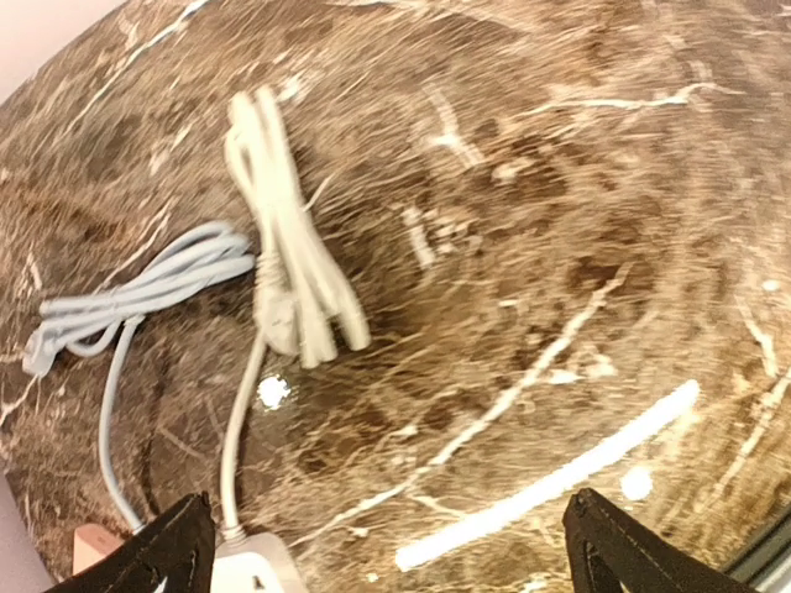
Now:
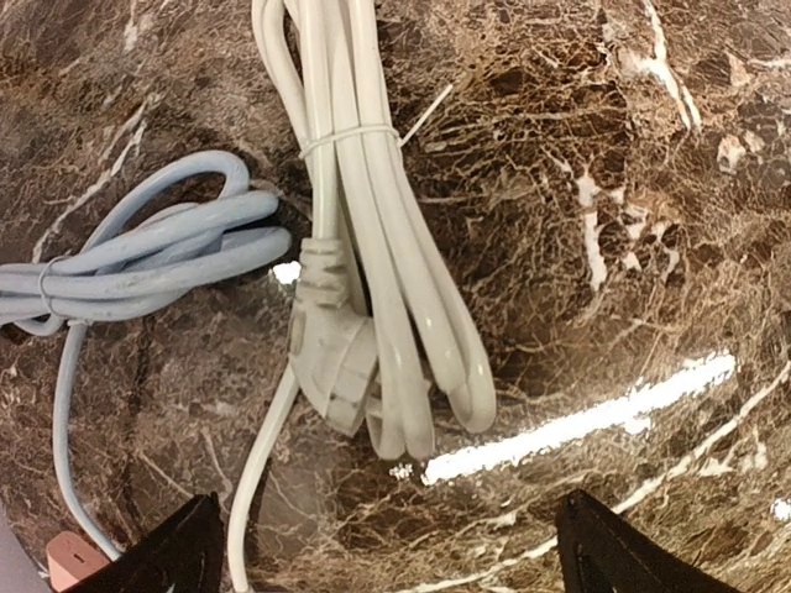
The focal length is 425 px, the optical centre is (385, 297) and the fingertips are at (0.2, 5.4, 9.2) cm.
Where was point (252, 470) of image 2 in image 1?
[237, 414]
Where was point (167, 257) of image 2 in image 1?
[193, 267]
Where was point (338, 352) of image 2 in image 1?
[279, 302]
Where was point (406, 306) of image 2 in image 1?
[310, 277]
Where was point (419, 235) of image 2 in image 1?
[315, 244]
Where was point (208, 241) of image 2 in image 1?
[214, 258]
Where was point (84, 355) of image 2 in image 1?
[126, 360]
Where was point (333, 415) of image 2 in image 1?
[277, 334]
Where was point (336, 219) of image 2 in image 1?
[275, 242]
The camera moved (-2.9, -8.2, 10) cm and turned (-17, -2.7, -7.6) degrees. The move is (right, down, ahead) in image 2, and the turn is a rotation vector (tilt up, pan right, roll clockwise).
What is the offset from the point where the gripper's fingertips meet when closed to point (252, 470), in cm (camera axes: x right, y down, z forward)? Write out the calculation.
Same point in image 1: (237, 414)
Lens distortion: large, but it has little effect on this depth
Without the rotation = (237, 414) rotated by (17, 2.7, 7.6) degrees = (258, 266)
Parallax in y = 266 - 470 = -204 px
Pixels from centre = 266 - 297 = -31 px
Depth = (focal length · move down - pixels from centre · move ahead) / parallax = (425 · (-8.2) - (-31) · 10) / (-204) = (-3485 - (-310)) / (-204) = -3175 / (-204) = 15.6 cm
Right of the camera ≈ -5.3 cm
Down from the camera ≈ 6.9 cm
Offset = (right, down, depth) - fingertips = (-5.3, 6.9, 15.6) - (0.2, 5.4, 9.2) = (-5.5, 1.5, 6.4) cm
Between the fingers? no
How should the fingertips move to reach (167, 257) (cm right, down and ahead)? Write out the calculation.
Same point in image 1: (193, 267)
Lens distortion: large, but it has little effect on this depth
Without the rotation = (193, 267) rotated by (17, 2.7, 7.6) degrees = (218, 110)
Parallax in y = 110 - 257 = -147 px
Pixels from centre = 110 - 297 = -187 px
Depth = (focal length · move down - pixels from centre · move ahead) / parallax = (425 · (-8.2) - (-187) · 10) / (-147) = (-3485 - (-1870)) / (-147) = -1615 / (-147) = 11.0 cm
Right of the camera ≈ -6.2 cm
Down from the camera ≈ -1.1 cm
Offset = (right, down, depth) - fingertips = (-6.2, -1.1, 11.0) - (0.2, 5.4, 9.2) = (-6.4, -6.5, 1.8) cm
Between the fingers? no
